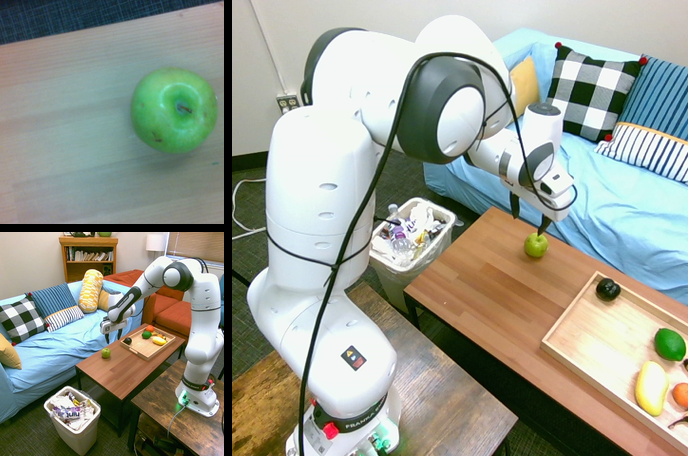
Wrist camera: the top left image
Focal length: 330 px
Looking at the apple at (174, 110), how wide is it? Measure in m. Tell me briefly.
About 0.070 m across.
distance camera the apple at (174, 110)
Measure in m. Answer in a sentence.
The apple at (174, 110) sits about 0.259 m away.
